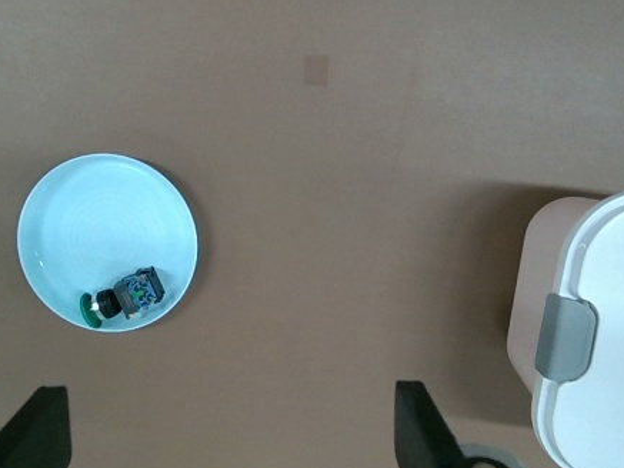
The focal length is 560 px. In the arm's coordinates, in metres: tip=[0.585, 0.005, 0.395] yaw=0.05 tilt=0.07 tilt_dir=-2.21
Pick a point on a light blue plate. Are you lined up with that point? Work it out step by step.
Light blue plate: at (104, 216)
Where the gripper would land: (277, 192)
Offset right in the picture ≈ -0.179 m
Offset up in the picture ≈ -0.021 m
Picture right, in the arm's axes = (cos(yaw), sin(yaw)) = (cos(0.05), sin(0.05)) = (0.999, 0.050)
Picture up, in the arm's axes = (-sin(yaw), cos(yaw)) = (-0.050, 0.999)
Move = offset right × picture right + offset up × picture up = -0.179 × (0.999, 0.050) + (-0.021) × (-0.050, 0.999) = (-0.178, -0.030) m
New position = tip + move = (0.585, 0.005) + (-0.178, -0.030) = (0.407, -0.025) m
Length of the move = √((-0.178)² + (-0.030)²) = 0.181 m
Lined up (within 0.02 m)? 0.181 ≥ 0.02, so no
